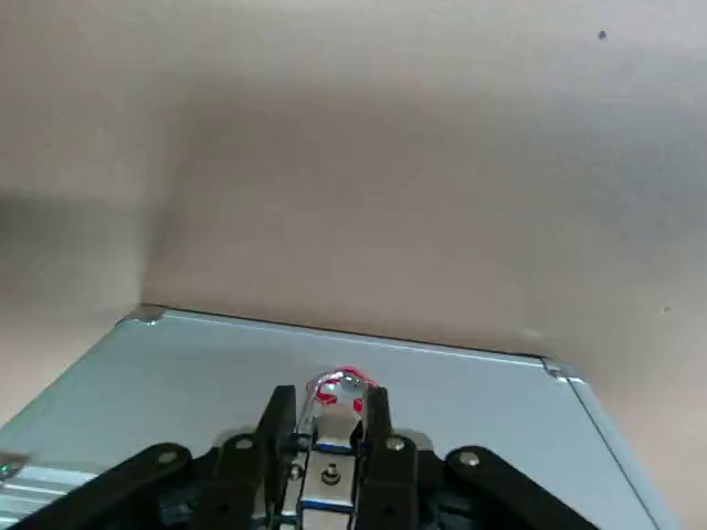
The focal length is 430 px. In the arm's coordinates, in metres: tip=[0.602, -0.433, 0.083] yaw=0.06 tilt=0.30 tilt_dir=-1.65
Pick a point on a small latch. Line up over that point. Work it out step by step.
Small latch: pixel (337, 394)
Where the gripper would land: (334, 401)
Error right in the image: about -0.001 m
Error up in the image: about -0.011 m
Image right, in the arm's axes = (cos(yaw), sin(yaw)) = (cos(0.06), sin(0.06)) = (0.998, 0.060)
Image up, in the arm's axes = (-sin(yaw), cos(yaw)) = (-0.060, 0.998)
Move = error right * image right + error up * image up = -0.001 * (0.998, 0.060) + (-0.011) * (-0.060, 0.998) = (0.000, -0.011) m
Goal = tip + move = (0.602, -0.433) + (0.000, -0.011) = (0.602, -0.444) m
Distance to move = sqrt(0.000^2 + (-0.011)^2) = 0.011 m
Already lined up (within 0.02 m)? 0.011 < 0.02, so yes
